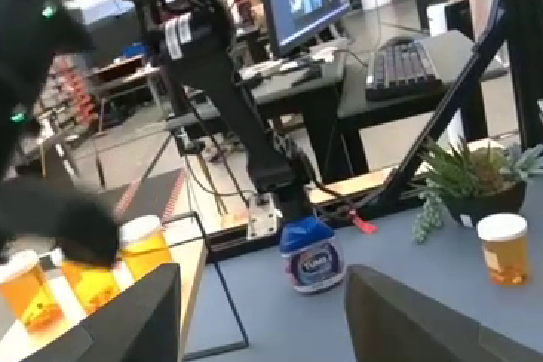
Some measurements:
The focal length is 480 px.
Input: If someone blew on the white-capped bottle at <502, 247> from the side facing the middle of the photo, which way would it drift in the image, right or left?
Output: right
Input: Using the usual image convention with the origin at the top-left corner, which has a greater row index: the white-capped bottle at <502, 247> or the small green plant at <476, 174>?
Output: the white-capped bottle
